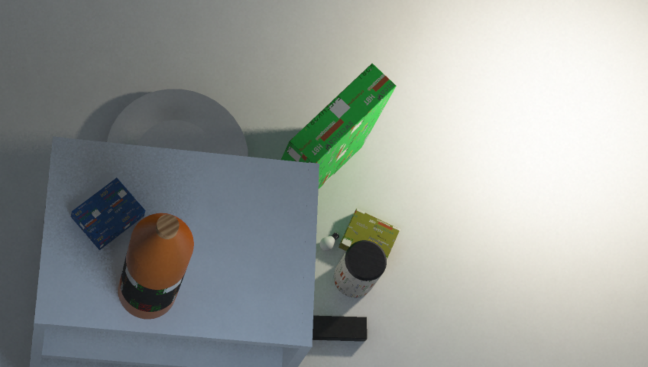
**Question:** What is the distance between the box seen at [108, 213] and pixel [363, 218], measured point to point, in m?
**Answer:** around 0.63m

**Question:** does the camera sit more than 4m from the box seen at [108, 213]
Return a boolean.
**Answer:** false

**Question:** Could you work out the distance between pixel [313, 265] and the block seen at [339, 328], in m?
**Answer:** around 0.38m

**Question:** distance the can seen at [360, 268] and pixel [548, 355]
Measure in m.
**Answer:** around 0.40m

